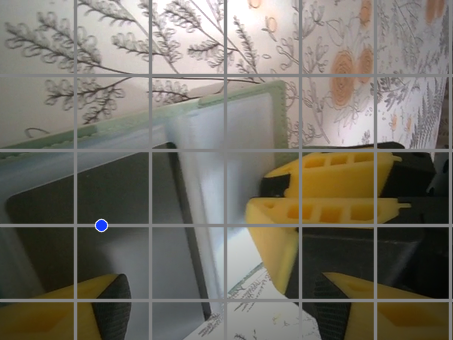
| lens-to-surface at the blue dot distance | 10.1 cm. |
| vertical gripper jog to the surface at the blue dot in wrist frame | Up by 1.4 cm. |
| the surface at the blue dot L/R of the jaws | Left. |
